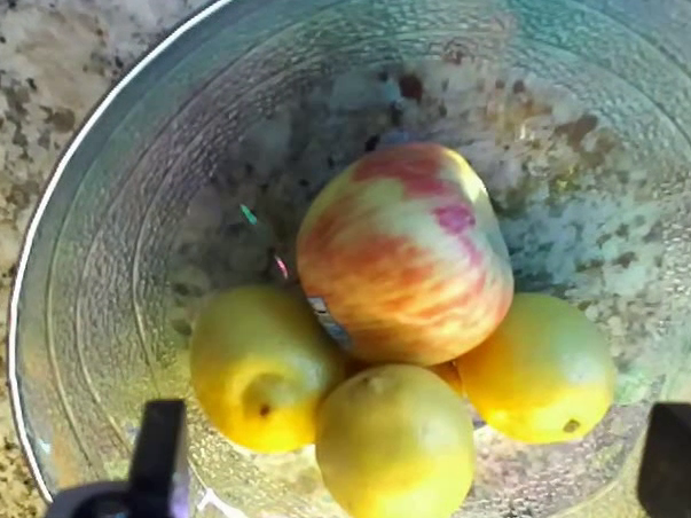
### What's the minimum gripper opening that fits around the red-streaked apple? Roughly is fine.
7 cm

